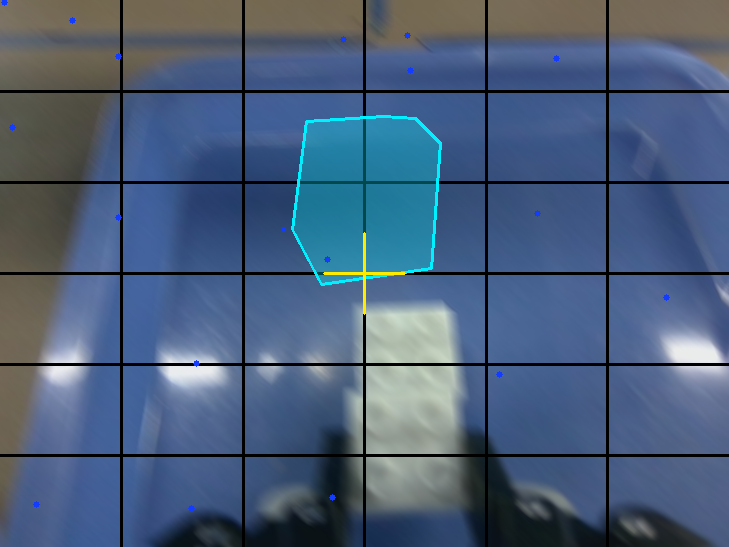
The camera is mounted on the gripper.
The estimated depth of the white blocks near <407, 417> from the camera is 15.1 cm.
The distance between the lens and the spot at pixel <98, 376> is 16.5 cm.
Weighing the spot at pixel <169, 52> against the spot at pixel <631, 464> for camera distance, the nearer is the spot at pixel <631, 464>.
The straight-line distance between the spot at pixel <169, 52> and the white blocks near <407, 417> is 23.9 cm.
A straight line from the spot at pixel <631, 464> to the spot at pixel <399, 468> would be 8.5 cm long.
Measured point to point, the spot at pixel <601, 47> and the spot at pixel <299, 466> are 22.0 cm apart.
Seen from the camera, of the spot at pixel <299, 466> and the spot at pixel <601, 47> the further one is the spot at pixel <601, 47>.
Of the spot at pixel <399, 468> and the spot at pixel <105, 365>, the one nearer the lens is the spot at pixel <399, 468>.
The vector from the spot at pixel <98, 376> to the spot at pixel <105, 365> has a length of 0.5 cm.
